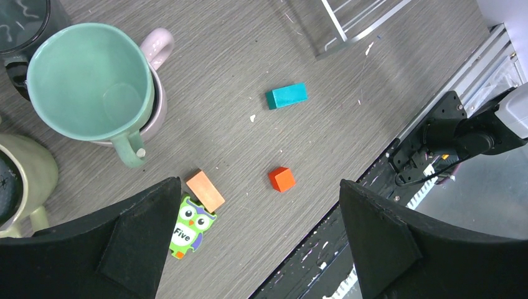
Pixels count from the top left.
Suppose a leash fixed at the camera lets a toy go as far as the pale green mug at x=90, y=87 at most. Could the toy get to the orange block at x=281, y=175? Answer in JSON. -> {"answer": "no"}
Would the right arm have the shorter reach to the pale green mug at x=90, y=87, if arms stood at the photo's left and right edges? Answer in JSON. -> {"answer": "no"}
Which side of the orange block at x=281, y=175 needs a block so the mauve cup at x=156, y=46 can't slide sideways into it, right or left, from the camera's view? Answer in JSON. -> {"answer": "left"}
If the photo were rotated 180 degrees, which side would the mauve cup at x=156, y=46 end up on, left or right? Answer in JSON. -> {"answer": "right"}
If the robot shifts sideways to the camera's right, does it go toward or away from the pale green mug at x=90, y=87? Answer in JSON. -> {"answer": "away from"}
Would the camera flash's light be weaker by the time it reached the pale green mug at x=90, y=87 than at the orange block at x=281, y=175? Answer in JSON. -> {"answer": "no"}
